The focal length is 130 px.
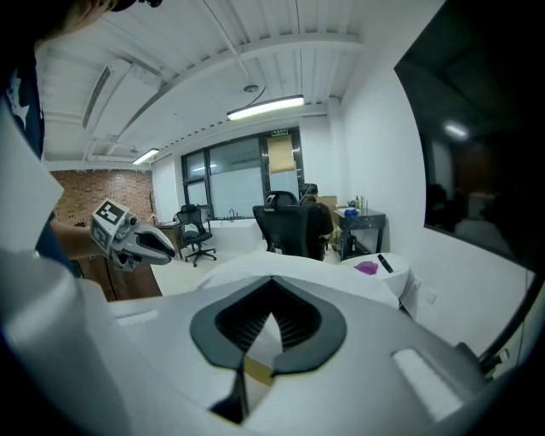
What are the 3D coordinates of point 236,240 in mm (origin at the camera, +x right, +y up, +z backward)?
(-757, -554, -2535)

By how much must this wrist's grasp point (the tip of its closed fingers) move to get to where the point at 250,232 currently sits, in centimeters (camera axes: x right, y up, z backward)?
(-44.2, -33.3, -240.2)

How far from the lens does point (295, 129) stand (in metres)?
2.66

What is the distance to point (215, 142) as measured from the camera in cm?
301.2

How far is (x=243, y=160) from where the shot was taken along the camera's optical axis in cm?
304.6

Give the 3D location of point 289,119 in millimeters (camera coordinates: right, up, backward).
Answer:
(336, 2009, -2385)

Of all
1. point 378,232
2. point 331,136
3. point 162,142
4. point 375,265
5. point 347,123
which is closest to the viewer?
point 375,265

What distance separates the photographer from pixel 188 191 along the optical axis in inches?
139.42

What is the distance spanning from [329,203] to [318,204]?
1457mm

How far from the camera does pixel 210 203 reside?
3410 mm

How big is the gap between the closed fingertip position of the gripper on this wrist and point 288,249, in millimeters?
1021

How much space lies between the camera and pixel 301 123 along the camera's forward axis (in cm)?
233.3

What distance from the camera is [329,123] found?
2202 millimetres

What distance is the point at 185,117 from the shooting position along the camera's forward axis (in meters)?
1.94

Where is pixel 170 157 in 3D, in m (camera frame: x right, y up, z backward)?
(-3.100, 1.703, -3.088)

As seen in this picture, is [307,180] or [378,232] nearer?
[378,232]

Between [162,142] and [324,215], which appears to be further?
[162,142]

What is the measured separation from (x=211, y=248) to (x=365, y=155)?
3.27 m

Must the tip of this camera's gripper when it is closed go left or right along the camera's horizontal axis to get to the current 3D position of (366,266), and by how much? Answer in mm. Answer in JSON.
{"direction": "right", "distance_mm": 783}

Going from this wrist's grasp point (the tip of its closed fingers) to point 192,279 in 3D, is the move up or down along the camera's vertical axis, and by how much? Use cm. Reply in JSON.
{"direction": "down", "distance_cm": 97.0}

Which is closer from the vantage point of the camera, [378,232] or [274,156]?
[378,232]

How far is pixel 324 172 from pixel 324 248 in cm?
178.7

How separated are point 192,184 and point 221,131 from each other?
1.86 m

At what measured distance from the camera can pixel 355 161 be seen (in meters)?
1.73

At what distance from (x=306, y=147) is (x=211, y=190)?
2679mm

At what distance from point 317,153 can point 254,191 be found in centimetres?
166.7

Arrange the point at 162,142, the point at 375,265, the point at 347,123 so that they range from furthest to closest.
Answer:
the point at 162,142 > the point at 347,123 > the point at 375,265
